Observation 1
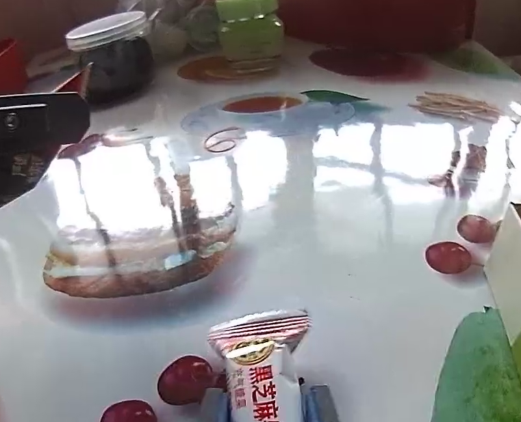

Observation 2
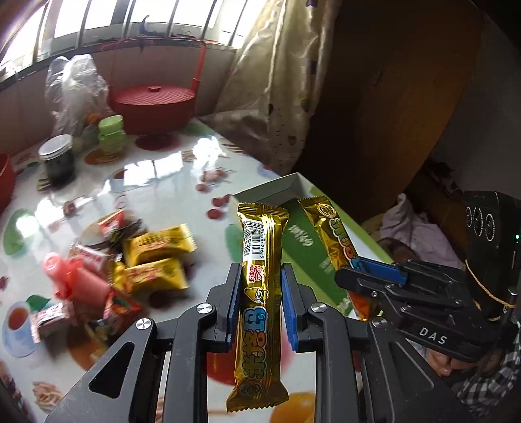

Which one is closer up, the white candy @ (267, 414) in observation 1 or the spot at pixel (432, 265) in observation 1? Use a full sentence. Of the white candy @ (267, 414) in observation 1 and the spot at pixel (432, 265) in observation 1, nearest the camera position is the white candy @ (267, 414) in observation 1.
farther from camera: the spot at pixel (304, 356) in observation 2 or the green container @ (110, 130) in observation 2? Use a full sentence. Out of the spot at pixel (304, 356) in observation 2 and the green container @ (110, 130) in observation 2, the one further from the camera is the green container @ (110, 130) in observation 2.
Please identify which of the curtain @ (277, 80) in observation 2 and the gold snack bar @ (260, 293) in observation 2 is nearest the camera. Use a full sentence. Comparing the curtain @ (277, 80) in observation 2 with the gold snack bar @ (260, 293) in observation 2, the nearer to the camera is the gold snack bar.
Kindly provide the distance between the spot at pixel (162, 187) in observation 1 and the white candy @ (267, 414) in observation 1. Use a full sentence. The white candy @ (267, 414) in observation 1 lies at a distance from the spot at pixel (162, 187) in observation 1 of about 14.6 cm.
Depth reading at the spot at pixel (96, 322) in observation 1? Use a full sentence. The z-distance from the camera to the spot at pixel (96, 322) in observation 1 is 15.3 cm.
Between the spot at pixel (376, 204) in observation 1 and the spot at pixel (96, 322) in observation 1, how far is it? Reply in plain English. Straight-line distance, the spot at pixel (96, 322) in observation 1 to the spot at pixel (376, 204) in observation 1: 13.3 cm.
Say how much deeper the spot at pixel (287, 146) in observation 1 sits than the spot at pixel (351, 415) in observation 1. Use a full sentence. Measured from the camera, the spot at pixel (287, 146) in observation 1 sits behind the spot at pixel (351, 415) in observation 1 by 12.0 cm.
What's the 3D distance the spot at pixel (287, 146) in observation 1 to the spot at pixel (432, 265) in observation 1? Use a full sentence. From the spot at pixel (287, 146) in observation 1 to the spot at pixel (432, 265) in observation 1 it is 11.0 cm.
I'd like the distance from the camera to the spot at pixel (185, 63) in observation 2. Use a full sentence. Measured from the camera, the spot at pixel (185, 63) in observation 2 is 50.5 cm away.
